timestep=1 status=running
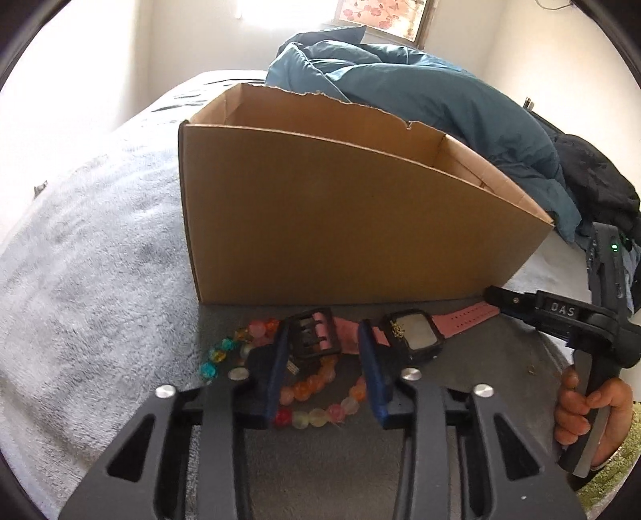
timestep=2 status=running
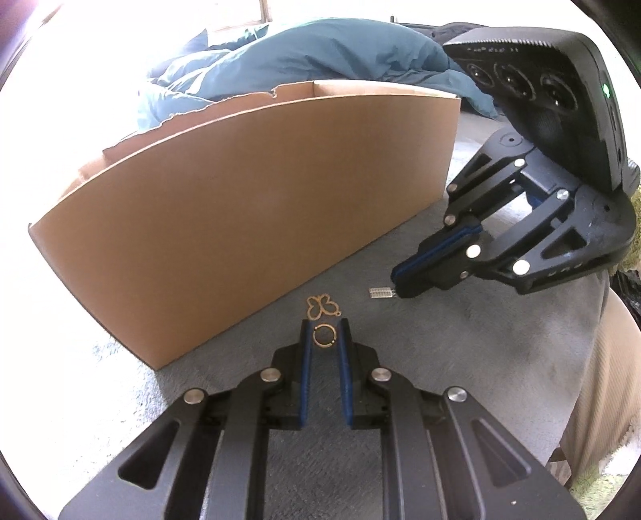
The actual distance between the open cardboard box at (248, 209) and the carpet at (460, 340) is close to 13.7 centimeters.
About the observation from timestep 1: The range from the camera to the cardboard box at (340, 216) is 11.0 centimeters.
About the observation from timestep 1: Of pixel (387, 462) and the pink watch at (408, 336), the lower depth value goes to pixel (387, 462).
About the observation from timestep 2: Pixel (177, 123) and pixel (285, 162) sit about 21.8 centimeters from each other.
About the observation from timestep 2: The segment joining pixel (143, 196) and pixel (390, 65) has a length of 76.1 centimeters.
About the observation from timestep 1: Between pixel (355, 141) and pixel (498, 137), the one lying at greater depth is pixel (498, 137).
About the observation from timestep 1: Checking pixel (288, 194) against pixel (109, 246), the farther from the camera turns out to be pixel (109, 246).
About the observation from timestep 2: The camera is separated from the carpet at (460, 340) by 12.7 centimeters.
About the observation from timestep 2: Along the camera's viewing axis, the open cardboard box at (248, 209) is 10.9 centimeters out.
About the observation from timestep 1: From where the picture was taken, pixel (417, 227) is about 12.4 centimeters away.
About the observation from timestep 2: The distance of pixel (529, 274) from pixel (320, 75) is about 59.2 centimeters.
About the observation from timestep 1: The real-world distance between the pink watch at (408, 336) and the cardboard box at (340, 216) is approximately 9.1 centimeters.
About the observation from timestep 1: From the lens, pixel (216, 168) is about 8.2 centimeters away.
